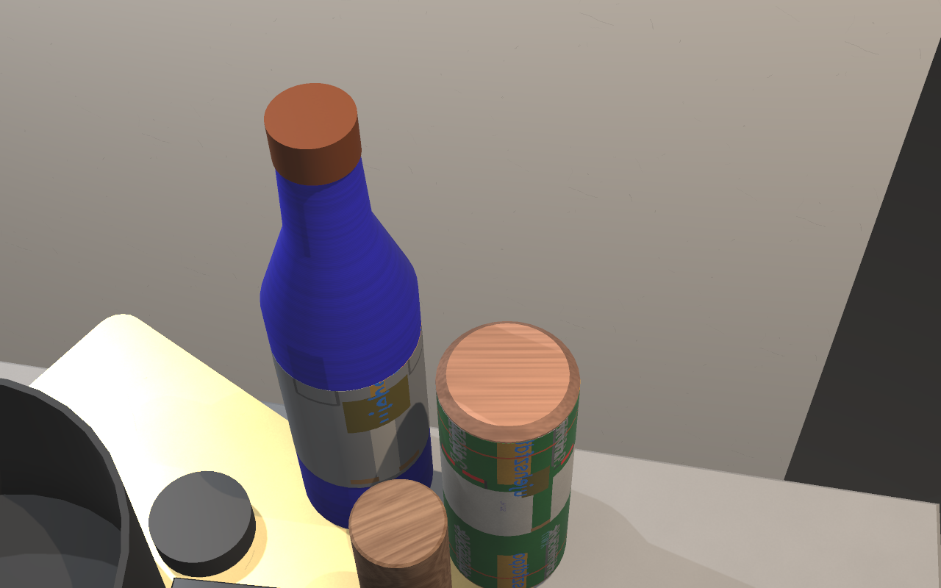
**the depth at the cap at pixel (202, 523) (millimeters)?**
About 568 millimetres

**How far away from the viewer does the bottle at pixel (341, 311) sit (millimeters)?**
About 461 millimetres

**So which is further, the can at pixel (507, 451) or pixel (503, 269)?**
Pixel (503, 269)

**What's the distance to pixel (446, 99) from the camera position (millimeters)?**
About 892 millimetres

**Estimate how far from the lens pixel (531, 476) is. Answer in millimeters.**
About 480 millimetres

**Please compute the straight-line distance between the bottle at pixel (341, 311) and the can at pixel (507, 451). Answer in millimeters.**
About 78 millimetres

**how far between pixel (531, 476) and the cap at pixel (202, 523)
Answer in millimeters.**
About 169 millimetres

